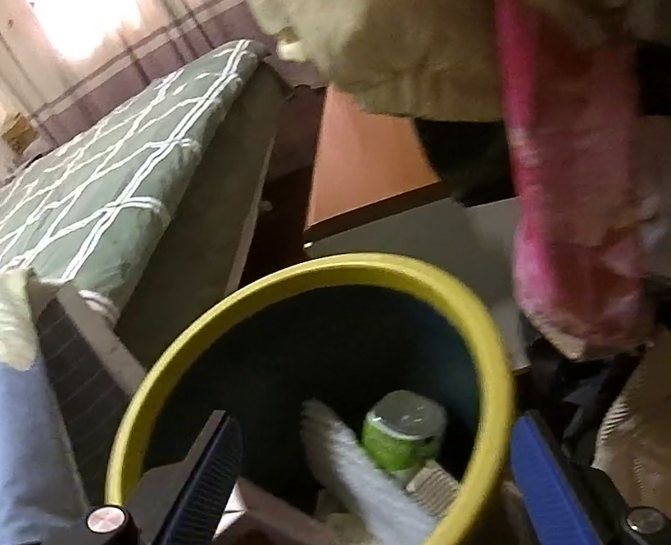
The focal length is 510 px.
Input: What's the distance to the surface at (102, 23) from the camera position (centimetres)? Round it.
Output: The range from the camera to the surface at (102, 23) is 267cm.
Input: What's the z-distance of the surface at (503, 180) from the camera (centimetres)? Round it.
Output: The estimated depth of the surface at (503, 180) from the camera is 37cm.
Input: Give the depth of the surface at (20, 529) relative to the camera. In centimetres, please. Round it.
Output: The z-distance from the camera to the surface at (20, 529) is 21cm.
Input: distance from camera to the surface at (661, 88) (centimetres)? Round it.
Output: The surface at (661, 88) appears at a camera distance of 12cm.
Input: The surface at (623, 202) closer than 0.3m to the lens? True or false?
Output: true
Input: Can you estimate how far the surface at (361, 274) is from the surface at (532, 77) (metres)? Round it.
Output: The estimated distance from the surface at (361, 274) to the surface at (532, 77) is 0.20m.
